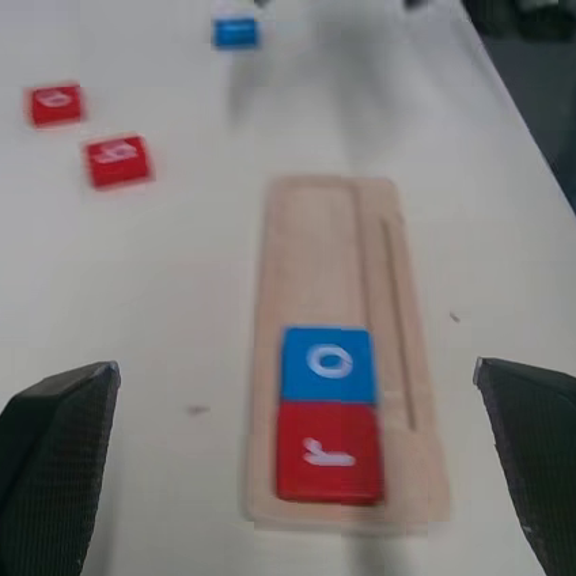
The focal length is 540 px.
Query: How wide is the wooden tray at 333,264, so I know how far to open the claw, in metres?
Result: about 0.060 m
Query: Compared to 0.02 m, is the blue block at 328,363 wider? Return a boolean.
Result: true
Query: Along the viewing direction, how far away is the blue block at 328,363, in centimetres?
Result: about 17.6 cm
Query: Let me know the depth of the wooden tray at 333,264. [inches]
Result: about 8.7 in
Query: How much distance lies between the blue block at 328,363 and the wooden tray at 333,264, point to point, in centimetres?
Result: about 6.0 cm
